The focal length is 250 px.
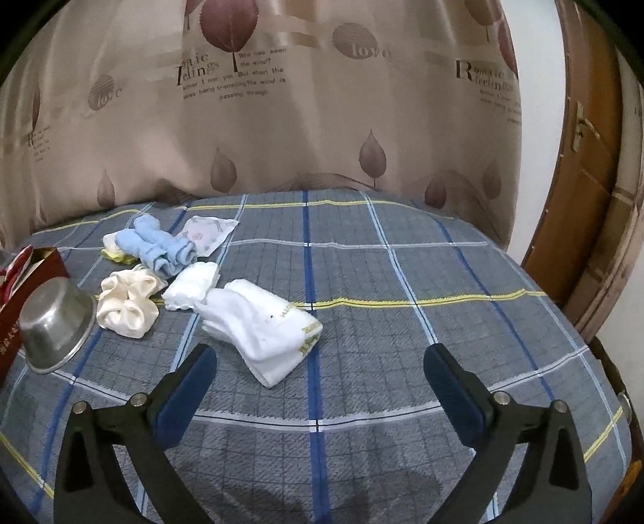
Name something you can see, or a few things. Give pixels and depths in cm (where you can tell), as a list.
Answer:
- beige curtain (322,100): 32.8 cm
- small printed white cloth (205,233): 29.7 cm
- wooden door (580,161)
- upturned steel bowl (52,319)

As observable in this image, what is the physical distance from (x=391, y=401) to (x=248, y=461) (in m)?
0.10

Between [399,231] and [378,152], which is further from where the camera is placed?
[378,152]

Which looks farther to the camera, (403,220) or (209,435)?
(403,220)

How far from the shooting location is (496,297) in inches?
9.44

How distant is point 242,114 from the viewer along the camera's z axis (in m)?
0.32

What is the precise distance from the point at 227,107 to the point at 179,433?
41.0 cm

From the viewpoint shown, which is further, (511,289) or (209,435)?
(511,289)

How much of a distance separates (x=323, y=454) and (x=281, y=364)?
6.5 centimetres

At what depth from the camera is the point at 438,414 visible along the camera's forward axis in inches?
5.33

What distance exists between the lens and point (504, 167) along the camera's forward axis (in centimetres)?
33.0

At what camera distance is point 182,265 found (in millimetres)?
229

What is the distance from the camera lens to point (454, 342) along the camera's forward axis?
0.622ft

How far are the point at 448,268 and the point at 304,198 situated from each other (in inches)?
9.93

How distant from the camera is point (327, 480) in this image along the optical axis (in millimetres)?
101

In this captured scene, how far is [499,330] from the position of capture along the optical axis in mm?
197

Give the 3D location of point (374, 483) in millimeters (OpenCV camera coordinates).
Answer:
(30, 117, 98)

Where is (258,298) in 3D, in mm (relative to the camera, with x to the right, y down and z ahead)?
(-46, 18, 178)
